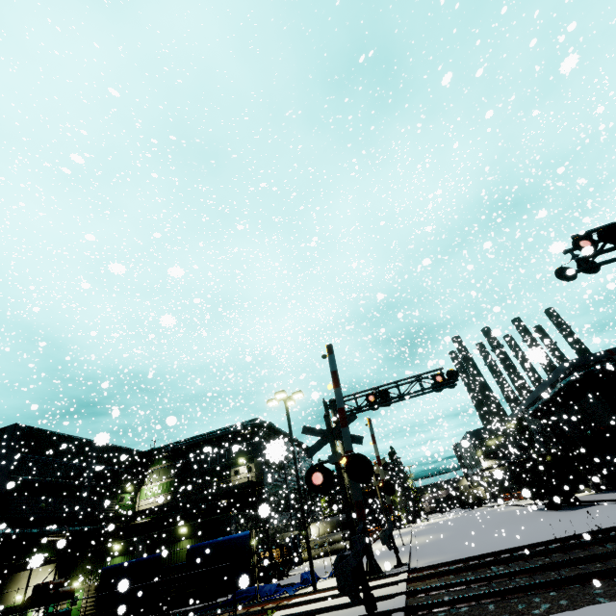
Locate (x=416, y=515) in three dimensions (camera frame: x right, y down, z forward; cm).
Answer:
(2369, 4537, 6738)

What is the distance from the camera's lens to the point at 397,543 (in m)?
29.0

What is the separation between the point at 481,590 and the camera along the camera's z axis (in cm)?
934

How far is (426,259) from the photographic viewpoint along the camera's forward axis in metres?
5.28

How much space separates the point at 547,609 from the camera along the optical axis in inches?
280

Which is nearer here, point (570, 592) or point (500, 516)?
point (570, 592)

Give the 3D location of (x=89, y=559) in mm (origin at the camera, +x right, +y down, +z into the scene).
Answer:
(-19395, 22294, 27281)

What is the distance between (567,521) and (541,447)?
27039mm

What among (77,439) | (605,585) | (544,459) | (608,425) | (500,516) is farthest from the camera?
(544,459)

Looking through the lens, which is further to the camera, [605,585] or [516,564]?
[516,564]

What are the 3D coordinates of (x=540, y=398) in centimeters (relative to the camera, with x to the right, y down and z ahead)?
(2818, 1103, 3734)

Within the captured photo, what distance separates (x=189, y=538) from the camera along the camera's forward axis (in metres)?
26.0

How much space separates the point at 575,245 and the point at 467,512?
7156cm

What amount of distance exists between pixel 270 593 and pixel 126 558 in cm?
1740

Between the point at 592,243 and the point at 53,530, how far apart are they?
134 ft

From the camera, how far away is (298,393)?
20281mm

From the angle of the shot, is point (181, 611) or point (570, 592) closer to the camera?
point (570, 592)

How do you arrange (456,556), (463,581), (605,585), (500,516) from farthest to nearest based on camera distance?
(500,516)
(456,556)
(463,581)
(605,585)

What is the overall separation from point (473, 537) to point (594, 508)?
29.8 feet

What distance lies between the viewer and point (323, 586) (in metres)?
15.6

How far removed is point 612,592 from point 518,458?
78944 mm

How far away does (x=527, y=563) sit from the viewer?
11258 millimetres

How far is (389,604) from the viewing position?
9.57 meters
